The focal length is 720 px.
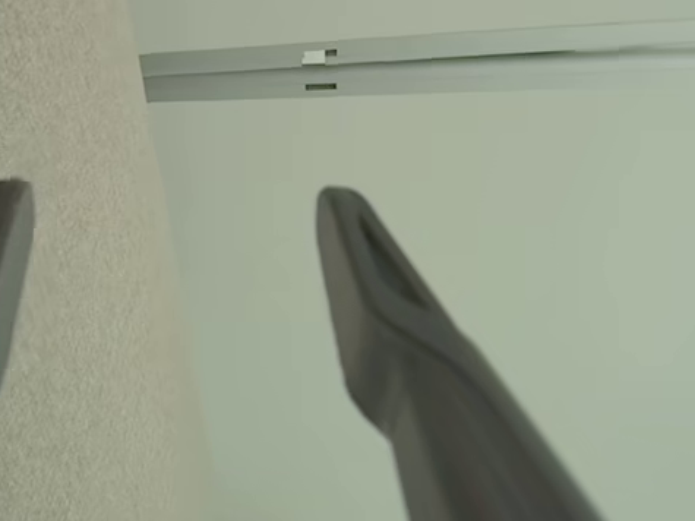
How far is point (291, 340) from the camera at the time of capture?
989 mm

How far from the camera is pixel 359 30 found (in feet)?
2.296

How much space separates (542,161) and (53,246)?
0.632m

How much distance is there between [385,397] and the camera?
9.0 centimetres

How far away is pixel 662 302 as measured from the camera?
2.887 feet

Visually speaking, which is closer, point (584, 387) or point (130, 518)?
point (130, 518)

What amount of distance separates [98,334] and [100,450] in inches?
2.02

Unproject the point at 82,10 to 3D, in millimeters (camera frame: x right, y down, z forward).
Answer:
(-105, -101, 268)

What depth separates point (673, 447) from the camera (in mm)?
1021

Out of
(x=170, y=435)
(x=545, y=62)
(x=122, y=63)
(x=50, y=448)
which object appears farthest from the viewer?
(x=545, y=62)

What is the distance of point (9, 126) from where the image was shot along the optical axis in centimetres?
20.4

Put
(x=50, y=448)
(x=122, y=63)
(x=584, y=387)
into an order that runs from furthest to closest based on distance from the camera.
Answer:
(x=584, y=387) > (x=122, y=63) > (x=50, y=448)

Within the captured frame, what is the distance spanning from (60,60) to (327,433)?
90.8 cm

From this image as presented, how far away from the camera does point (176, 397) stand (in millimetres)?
470

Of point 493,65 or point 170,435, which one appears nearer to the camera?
point 170,435

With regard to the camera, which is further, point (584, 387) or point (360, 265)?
point (584, 387)

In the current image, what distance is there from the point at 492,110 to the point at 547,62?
7.1 cm

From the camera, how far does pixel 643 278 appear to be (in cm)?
86.4

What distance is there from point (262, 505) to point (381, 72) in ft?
2.503

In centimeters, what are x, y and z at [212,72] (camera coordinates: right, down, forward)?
(-13.8, -19.8, 73.7)

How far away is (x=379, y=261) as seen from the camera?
98 mm

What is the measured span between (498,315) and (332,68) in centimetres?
36.5

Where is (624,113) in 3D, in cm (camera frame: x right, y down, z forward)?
(25.5, -14.2, 75.0)
